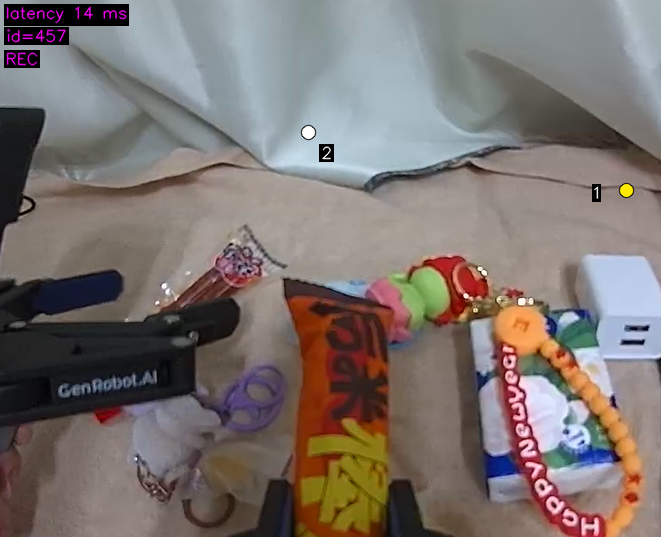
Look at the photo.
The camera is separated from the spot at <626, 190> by 28.3 cm.
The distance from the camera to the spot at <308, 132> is 36.3 cm.
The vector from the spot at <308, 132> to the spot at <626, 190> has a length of 23.0 cm.
